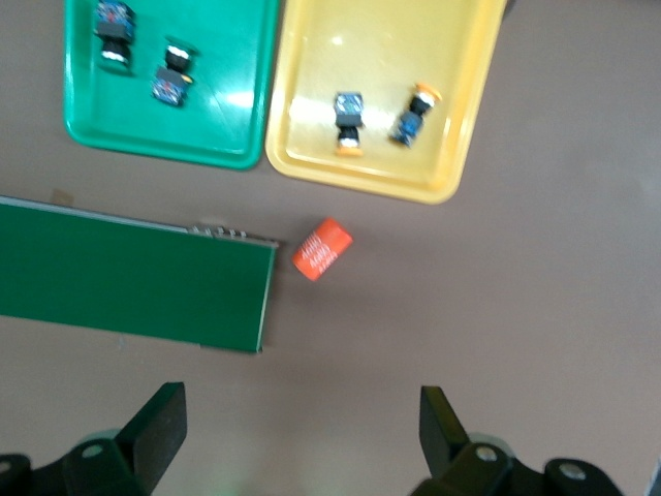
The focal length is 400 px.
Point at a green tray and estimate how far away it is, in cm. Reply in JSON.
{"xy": [222, 129], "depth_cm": 54.2}
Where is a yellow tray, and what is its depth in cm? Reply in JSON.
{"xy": [382, 164], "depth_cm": 56.4}
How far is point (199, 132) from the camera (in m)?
0.54
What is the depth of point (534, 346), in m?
0.64
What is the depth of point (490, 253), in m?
0.60
